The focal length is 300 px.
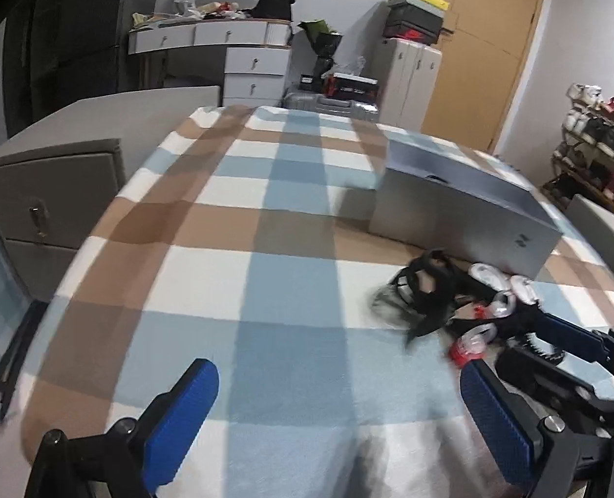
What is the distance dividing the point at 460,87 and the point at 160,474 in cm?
251.7

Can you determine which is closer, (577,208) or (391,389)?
(391,389)

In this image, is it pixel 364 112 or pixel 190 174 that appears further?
pixel 364 112

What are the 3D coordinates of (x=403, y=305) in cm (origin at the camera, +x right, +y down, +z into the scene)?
(6.7, 3.9, 19.8)

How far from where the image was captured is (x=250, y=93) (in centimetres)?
152.1

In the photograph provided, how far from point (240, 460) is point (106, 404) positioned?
7.6 centimetres

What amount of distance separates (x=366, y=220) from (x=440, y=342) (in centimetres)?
13.9

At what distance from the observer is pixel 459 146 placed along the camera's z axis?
621mm

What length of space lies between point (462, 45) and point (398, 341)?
239.3 centimetres

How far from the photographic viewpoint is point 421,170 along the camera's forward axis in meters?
0.307

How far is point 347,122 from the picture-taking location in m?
0.581

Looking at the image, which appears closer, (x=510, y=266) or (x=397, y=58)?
(x=510, y=266)

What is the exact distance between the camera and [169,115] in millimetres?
388

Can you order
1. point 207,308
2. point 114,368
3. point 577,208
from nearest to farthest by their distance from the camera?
point 114,368 → point 207,308 → point 577,208

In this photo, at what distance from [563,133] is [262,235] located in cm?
194.2

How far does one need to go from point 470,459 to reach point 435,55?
70.84 inches

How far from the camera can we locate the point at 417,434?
12.4cm

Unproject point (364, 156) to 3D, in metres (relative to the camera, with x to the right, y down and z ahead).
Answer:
(0.081, -0.138, 0.425)

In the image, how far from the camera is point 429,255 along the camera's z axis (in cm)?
17.1

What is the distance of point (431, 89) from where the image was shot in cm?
144.7

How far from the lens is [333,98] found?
134.4 cm

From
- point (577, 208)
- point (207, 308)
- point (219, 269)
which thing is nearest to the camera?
point (207, 308)

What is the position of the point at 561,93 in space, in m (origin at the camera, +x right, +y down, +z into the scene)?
(1.747, -1.204, 1.357)
